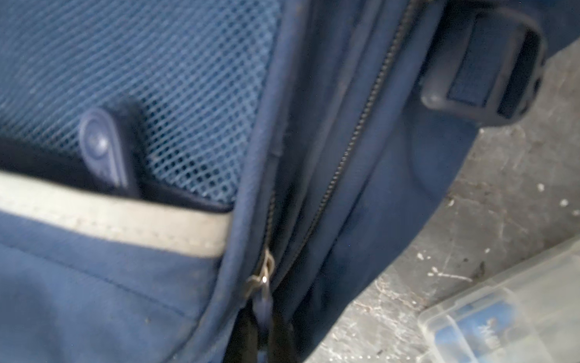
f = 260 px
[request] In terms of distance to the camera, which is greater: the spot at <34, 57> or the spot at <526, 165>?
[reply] spot at <526, 165>
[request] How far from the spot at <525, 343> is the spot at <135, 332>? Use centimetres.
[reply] 19.4
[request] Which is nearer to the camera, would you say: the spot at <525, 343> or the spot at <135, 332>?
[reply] spot at <135, 332>
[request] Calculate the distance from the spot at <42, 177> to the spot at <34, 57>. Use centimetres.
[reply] 2.8
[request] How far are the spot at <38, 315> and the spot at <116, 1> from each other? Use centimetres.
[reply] 8.7
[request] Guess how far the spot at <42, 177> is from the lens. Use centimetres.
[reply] 5.8
